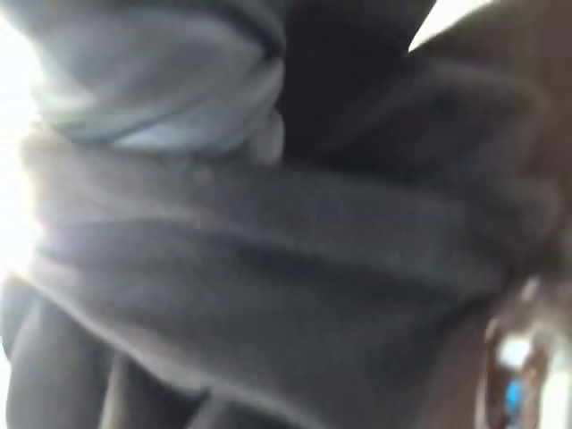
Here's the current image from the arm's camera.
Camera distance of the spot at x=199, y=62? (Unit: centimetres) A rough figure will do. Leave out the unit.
9
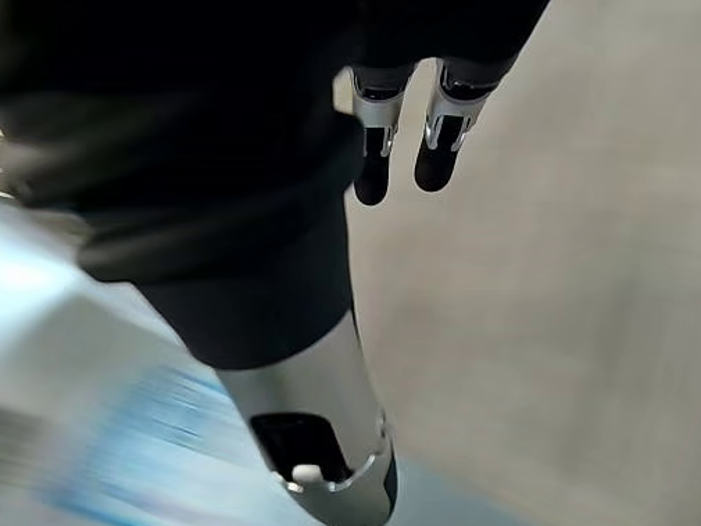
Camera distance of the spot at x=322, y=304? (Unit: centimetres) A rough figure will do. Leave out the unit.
7
